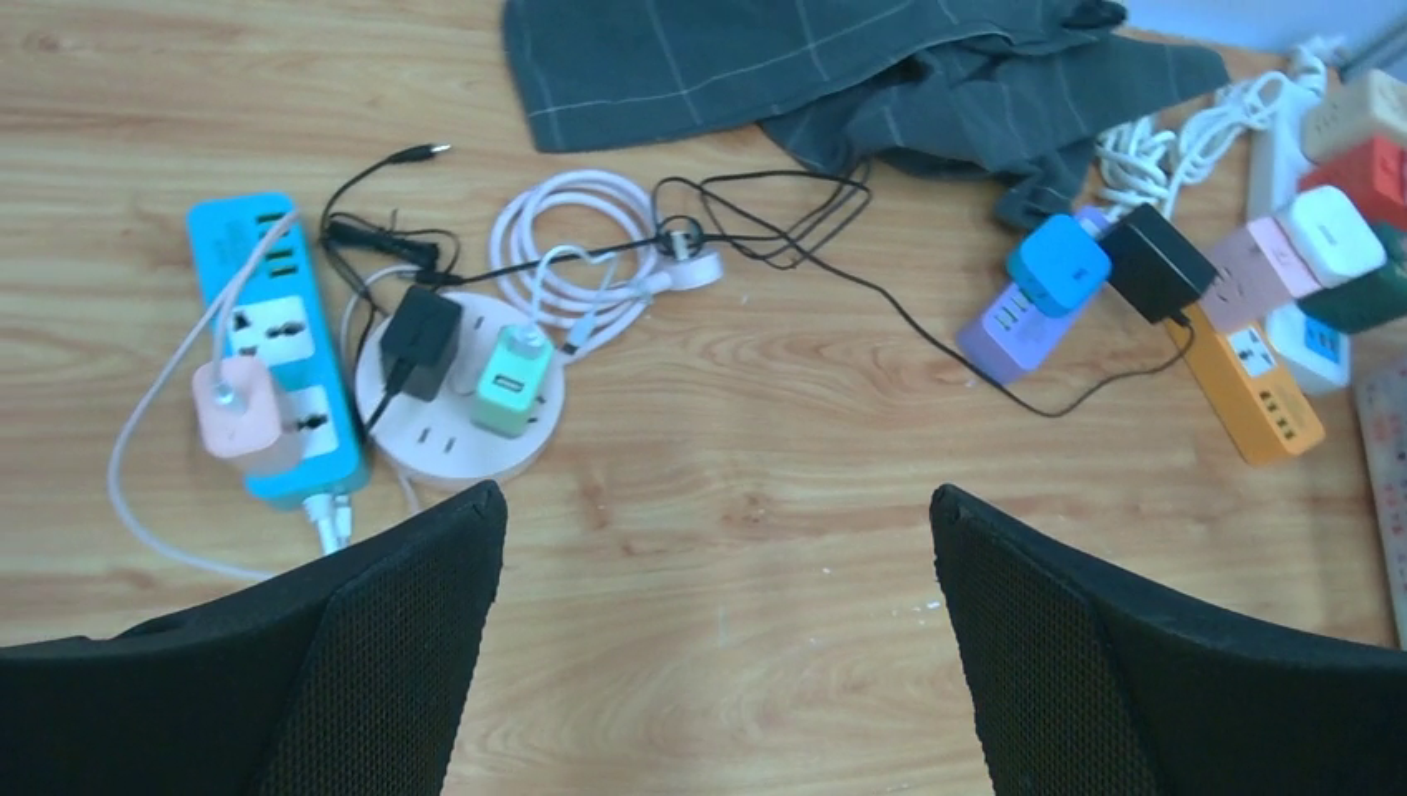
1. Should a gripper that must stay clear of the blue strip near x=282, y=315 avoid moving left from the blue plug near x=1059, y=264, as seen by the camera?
Yes
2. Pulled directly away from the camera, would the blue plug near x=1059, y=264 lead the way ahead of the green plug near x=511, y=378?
Yes
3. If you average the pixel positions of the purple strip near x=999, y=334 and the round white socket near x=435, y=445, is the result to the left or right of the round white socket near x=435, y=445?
Right
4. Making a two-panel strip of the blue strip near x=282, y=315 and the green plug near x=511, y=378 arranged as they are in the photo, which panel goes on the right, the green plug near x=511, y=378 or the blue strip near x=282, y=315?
The green plug
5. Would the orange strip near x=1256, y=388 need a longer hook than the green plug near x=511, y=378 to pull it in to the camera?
Yes
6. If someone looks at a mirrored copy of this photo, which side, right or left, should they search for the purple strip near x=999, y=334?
Left
